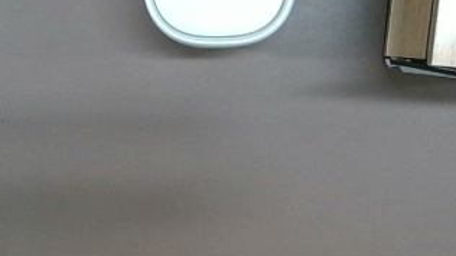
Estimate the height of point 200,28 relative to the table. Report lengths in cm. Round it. approx. 14 cm
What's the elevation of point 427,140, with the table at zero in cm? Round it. approx. 0 cm
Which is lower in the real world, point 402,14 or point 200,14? point 402,14
